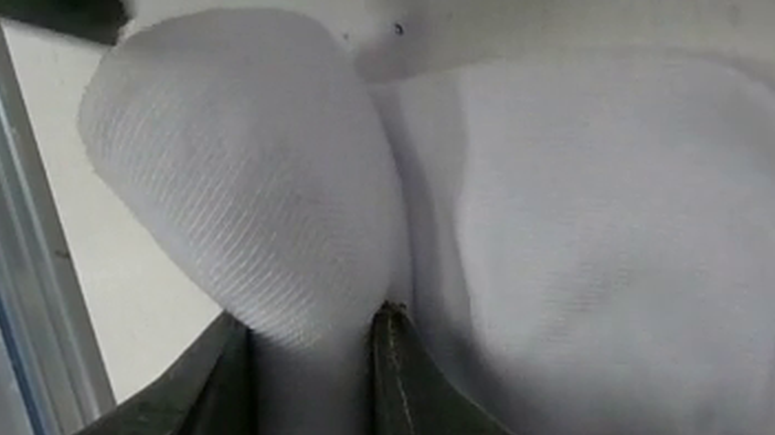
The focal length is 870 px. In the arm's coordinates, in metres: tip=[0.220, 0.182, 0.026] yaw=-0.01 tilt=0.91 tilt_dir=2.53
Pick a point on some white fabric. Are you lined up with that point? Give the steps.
White fabric: at (617, 239)
Where the gripper would land if it went straight down: (395, 289)
Gap right in the picture ≈ 0.045 m
Gap up in the picture ≈ 0.026 m
Picture right, in the arm's axes = (cos(yaw), sin(yaw)) = (cos(-0.01), sin(-0.01)) = (1.000, -0.010)
Picture up, in the arm's axes = (-sin(yaw), cos(yaw)) = (0.010, 1.000)
Move = gap right × picture right + gap up × picture up = 0.045 × (1.000, -0.010) + 0.026 × (0.010, 1.000) = (0.045, 0.026) m
Target = tip + move = (0.220, 0.182) + (0.045, 0.026) = (0.265, 0.208) m
Distance to move = √(0.045² + 0.026²) = 0.052 m
Lined up (within 0.02 m)? 0.052 ≥ 0.02, so no
